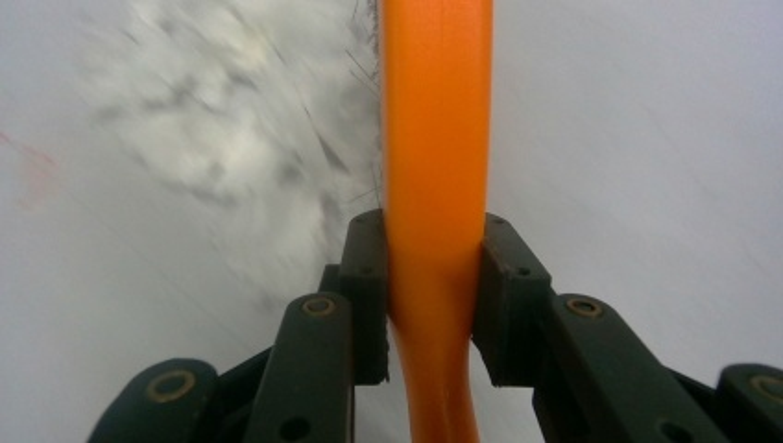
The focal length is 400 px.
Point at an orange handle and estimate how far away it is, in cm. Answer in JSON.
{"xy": [436, 32], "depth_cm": 7.9}
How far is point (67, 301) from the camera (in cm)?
16.5
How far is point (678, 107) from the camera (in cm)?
16.7
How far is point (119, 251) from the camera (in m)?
0.168
